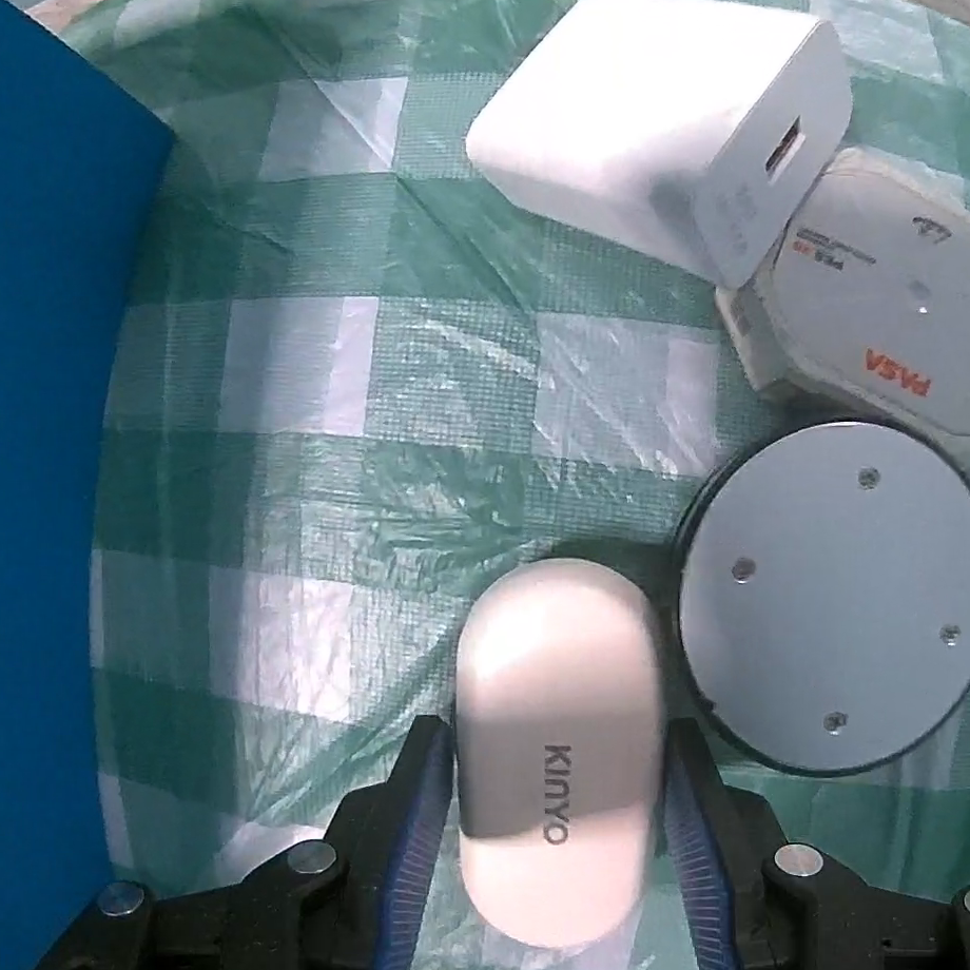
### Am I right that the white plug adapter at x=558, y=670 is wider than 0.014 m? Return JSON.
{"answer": true}

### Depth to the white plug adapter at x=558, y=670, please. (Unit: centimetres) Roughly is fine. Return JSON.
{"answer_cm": 10}

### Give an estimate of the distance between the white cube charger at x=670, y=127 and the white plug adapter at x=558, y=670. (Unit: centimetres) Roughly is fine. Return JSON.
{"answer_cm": 8}

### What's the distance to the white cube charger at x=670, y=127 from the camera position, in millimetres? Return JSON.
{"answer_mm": 75}

